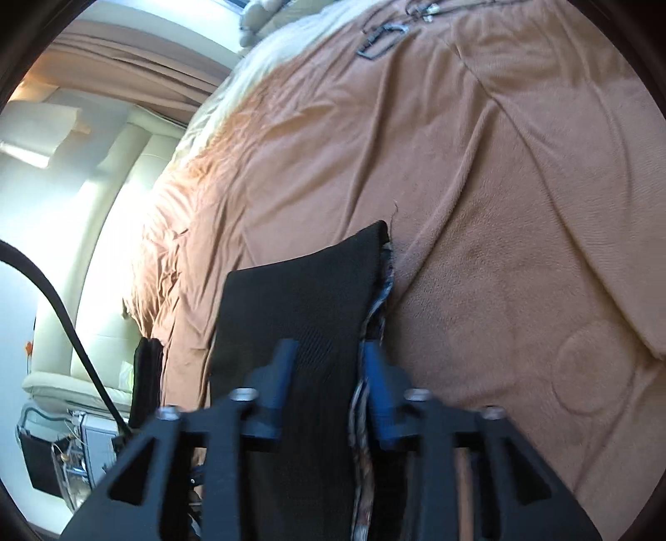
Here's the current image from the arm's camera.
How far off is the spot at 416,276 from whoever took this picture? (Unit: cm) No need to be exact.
Depth: 16 centimeters.
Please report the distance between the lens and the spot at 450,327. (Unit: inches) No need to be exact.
Roughly 5 inches.
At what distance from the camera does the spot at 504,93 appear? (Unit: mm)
130 millimeters.
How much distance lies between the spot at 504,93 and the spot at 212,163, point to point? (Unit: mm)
That's roughly 840 millimeters.
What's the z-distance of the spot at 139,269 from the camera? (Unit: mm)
Looks like 857 millimeters.
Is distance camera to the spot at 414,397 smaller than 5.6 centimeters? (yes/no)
No.
